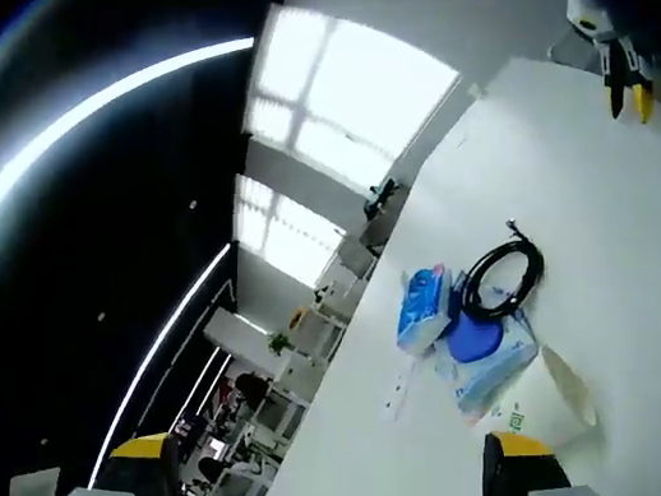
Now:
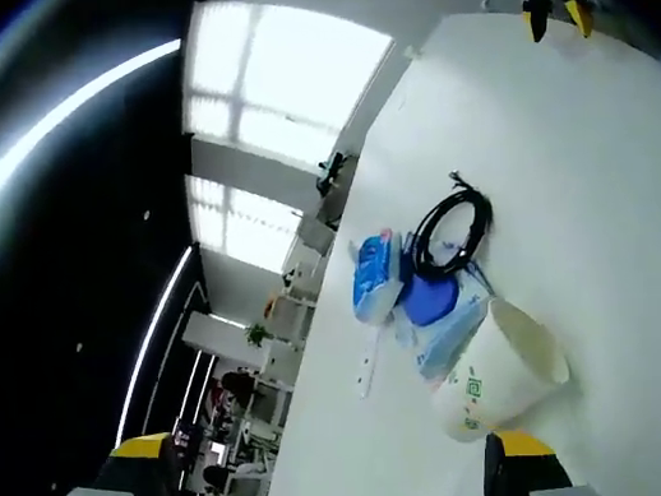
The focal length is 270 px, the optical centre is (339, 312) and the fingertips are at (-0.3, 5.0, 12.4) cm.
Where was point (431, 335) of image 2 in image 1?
[473, 372]
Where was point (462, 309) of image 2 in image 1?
[505, 352]
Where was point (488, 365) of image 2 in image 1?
[533, 402]
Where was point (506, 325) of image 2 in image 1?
[553, 369]
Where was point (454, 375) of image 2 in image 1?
[498, 409]
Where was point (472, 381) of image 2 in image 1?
[515, 416]
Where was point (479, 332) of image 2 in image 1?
[526, 373]
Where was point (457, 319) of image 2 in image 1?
[499, 361]
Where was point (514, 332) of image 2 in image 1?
[559, 375]
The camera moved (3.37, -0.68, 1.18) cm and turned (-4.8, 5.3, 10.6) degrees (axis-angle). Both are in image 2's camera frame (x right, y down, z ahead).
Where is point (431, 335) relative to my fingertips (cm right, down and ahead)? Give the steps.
Match in image 1: (473, 372)
Lens distortion: too large to triangulate
Depth ≈ 27.6 cm
Right of the camera ≈ 9.9 cm
Down from the camera ≈ 2.6 cm
Offset = (right, down, depth) - fingertips = (9.9, 2.6, 27.6) - (-0.3, 5.0, 12.4) = (10.2, -2.4, 15.2) cm
Would the fingertips close on that exact spot? no
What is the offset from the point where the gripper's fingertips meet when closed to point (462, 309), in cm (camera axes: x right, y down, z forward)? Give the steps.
Match in image 1: (505, 352)
Lens distortion: too large to triangulate
Depth ≈ 24.9 cm
Right of the camera ≈ 12.3 cm
Down from the camera ≈ -0.3 cm
Offset = (right, down, depth) - fingertips = (12.3, -0.3, 24.9) - (-0.3, 5.0, 12.4) = (12.6, -5.3, 12.5) cm
Would the fingertips close on that exact spot? no
